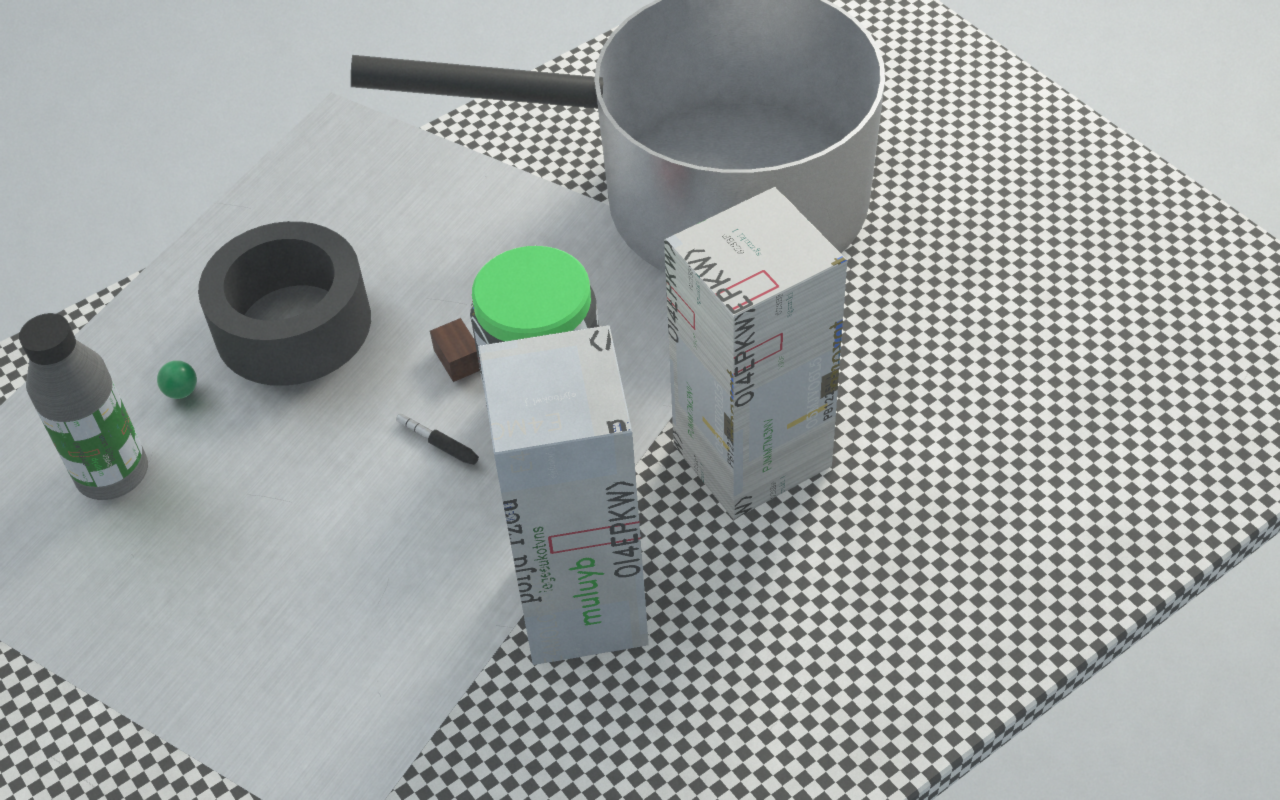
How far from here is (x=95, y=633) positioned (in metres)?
1.041

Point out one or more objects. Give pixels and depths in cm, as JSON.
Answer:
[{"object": "pot", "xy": [706, 111], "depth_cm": 130.9}, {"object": "box", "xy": [754, 349], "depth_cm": 95.5}]

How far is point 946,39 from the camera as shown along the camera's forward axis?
1357mm

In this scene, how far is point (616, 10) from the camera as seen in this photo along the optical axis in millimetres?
2439

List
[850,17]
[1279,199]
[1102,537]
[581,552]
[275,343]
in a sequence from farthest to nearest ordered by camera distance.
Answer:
[1279,199] > [850,17] > [275,343] > [1102,537] > [581,552]

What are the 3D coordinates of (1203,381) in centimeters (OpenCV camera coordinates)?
(37.5, -1.2, 112.8)

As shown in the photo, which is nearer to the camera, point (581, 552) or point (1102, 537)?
point (581, 552)

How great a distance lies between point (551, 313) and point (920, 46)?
1.608 ft

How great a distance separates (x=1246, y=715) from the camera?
1.698 meters

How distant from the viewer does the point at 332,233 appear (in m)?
1.182

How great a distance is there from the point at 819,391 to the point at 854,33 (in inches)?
12.37

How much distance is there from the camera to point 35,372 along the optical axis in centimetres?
102.1

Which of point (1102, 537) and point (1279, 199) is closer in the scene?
point (1102, 537)

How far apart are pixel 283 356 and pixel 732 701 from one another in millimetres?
386

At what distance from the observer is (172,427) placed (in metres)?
1.141

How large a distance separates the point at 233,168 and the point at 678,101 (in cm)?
112.7

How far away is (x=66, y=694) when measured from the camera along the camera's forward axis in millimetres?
1016

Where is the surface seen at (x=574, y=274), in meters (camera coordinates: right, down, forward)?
(-0.040, -0.077, 1.041)
